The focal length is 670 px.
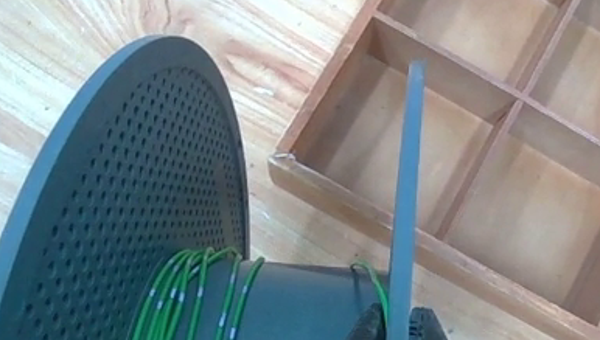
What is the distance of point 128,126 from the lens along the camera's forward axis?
0.527ft

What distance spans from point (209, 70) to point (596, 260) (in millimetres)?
236

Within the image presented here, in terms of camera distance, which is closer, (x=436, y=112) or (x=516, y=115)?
(x=516, y=115)

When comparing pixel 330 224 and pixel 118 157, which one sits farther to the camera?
pixel 330 224

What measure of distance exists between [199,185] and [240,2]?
20.4 centimetres

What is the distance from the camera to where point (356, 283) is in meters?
0.17

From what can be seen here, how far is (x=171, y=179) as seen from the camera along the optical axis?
0.18m

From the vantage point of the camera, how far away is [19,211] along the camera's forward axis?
4.97 inches

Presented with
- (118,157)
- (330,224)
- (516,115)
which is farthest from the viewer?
(330,224)

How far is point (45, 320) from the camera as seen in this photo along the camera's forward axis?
5.08 inches

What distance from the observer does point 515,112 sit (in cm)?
31.3

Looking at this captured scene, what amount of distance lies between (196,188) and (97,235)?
53 millimetres

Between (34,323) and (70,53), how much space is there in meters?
0.27

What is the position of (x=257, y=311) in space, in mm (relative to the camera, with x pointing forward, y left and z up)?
(167, 10, -35)

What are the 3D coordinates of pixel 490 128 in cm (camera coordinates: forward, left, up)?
(35.6, -10.4, 2.3)

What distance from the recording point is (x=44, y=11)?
38.0cm

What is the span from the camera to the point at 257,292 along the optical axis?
0.564 feet

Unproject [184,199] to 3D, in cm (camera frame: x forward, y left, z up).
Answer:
(19.1, 3.0, -0.9)

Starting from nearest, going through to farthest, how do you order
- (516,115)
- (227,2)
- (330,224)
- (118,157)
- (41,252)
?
(41,252), (118,157), (516,115), (330,224), (227,2)

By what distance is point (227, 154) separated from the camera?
8.72 inches

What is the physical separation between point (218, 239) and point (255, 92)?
0.17 m
